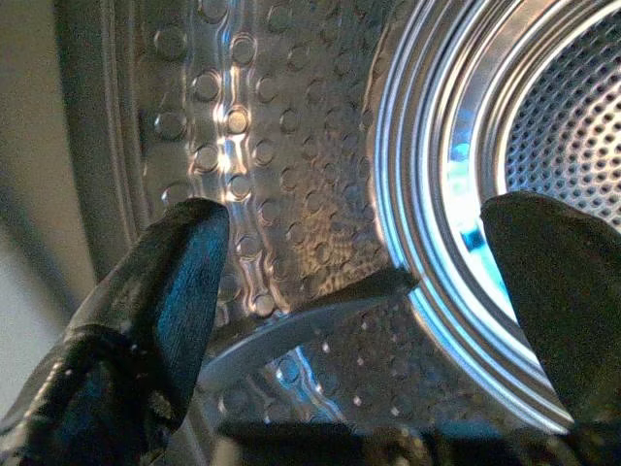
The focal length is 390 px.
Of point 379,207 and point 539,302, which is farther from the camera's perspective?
point 379,207

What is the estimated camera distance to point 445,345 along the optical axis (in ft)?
1.50

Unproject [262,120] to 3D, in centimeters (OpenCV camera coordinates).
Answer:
(-4.4, -9.8, 36.0)

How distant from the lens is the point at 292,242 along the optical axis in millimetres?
404

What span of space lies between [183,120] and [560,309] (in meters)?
0.28

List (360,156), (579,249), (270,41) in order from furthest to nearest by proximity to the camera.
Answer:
(360,156), (270,41), (579,249)

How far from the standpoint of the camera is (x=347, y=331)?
0.42m

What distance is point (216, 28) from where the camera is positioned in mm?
291

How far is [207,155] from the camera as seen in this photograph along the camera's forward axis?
1.055ft

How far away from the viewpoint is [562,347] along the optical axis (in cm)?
7.4

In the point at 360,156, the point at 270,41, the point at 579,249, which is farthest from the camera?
the point at 360,156

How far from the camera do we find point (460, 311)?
1.510 feet

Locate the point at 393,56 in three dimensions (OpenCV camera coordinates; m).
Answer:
(0.091, -0.186, 0.426)

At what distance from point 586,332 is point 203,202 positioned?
0.08 metres

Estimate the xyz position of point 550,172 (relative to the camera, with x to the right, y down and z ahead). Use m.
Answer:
(0.279, -0.065, 0.452)

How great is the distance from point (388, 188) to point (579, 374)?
0.41m

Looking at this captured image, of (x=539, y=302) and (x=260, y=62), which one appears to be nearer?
(x=539, y=302)

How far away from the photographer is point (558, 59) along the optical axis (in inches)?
16.36

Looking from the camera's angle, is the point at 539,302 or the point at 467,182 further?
the point at 467,182

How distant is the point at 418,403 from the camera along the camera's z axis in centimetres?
41.8

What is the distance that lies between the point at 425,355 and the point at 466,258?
12.4 centimetres

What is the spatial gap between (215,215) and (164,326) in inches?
1.21

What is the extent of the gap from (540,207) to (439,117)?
41.2cm
